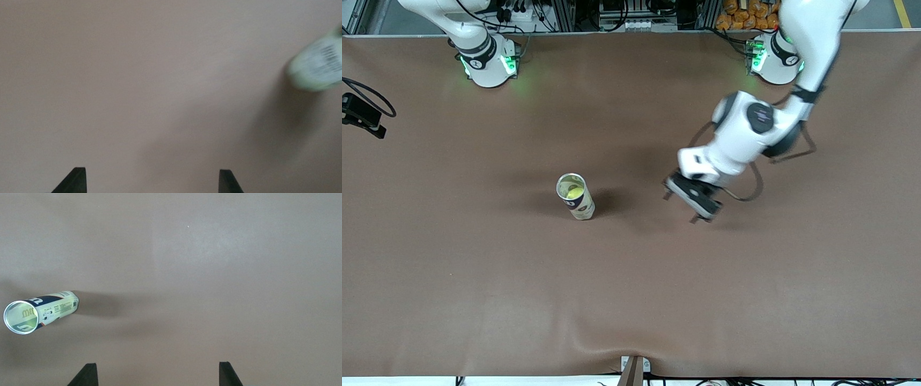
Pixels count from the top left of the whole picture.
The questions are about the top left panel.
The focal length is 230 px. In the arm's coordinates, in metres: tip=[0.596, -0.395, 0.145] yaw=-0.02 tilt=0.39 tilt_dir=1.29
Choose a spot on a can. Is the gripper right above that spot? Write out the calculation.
Can: at (322, 62)
Spot straight below the gripper: (149, 173)
Error right in the picture ≈ 0.227 m
Error up in the picture ≈ 0.137 m
Picture right, in the arm's axes = (cos(yaw), sin(yaw)) = (cos(-0.02), sin(-0.02)) = (1.000, -0.020)
Picture up, in the arm's axes = (-sin(yaw), cos(yaw)) = (0.020, 1.000)
Move = error right * picture right + error up * picture up = 0.227 * (1.000, -0.020) + 0.137 * (0.020, 1.000) = (0.230, 0.132) m
New position = tip + move = (0.596, -0.395) + (0.230, 0.132) = (0.826, -0.263) m
Distance to move = sqrt(0.230^2 + 0.132^2) = 0.265 m
Lined up (within 0.02 m)? 0.265 >= 0.02, so no
